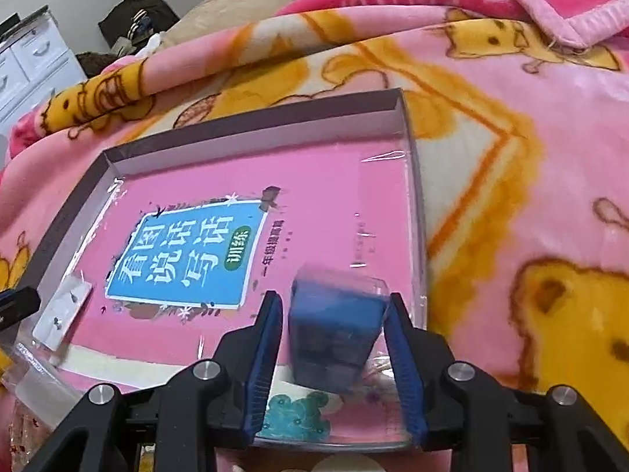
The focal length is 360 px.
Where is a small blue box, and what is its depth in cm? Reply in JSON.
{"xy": [335, 311], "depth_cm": 10.8}
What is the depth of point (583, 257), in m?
0.161
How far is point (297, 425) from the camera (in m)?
0.144
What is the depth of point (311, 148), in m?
0.282
